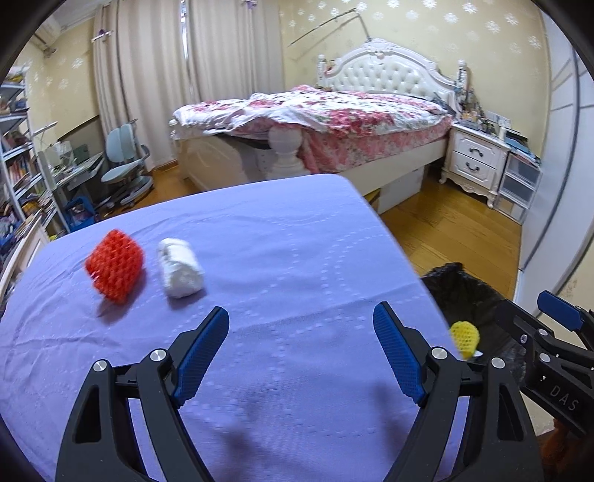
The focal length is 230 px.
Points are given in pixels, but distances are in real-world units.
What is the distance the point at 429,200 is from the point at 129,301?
172.7 centimetres

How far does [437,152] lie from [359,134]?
113.2 cm

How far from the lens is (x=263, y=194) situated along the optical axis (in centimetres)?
32.7

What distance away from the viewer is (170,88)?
71.79 inches

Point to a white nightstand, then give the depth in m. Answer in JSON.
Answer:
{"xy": [477, 163], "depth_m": 1.280}

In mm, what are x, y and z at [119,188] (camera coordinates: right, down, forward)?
(-2020, -685, 1913)

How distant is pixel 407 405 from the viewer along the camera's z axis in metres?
0.108

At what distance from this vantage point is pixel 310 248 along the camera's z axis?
230 millimetres

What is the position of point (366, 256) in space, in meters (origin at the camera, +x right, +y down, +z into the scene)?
(0.066, 0.006, 0.215)

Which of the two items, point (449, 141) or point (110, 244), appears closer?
point (110, 244)

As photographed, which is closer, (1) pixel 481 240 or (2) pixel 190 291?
(2) pixel 190 291

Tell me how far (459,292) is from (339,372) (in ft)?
1.109

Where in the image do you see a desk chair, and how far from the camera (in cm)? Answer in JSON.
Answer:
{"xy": [124, 163], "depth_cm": 173.9}

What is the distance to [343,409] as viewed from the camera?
114mm

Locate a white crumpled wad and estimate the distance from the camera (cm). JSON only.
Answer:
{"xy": [180, 269], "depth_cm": 17.9}

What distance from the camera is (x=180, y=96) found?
196.0 centimetres

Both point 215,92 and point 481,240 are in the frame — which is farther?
point 215,92

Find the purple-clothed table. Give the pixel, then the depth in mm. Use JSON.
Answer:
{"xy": [278, 241], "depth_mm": 243}

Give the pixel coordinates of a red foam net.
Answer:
(115, 265)

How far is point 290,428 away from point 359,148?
90.2 cm

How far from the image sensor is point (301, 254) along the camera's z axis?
224 mm

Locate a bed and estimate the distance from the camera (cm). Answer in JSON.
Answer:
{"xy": [334, 119], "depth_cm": 66.3}

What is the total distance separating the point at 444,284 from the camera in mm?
340
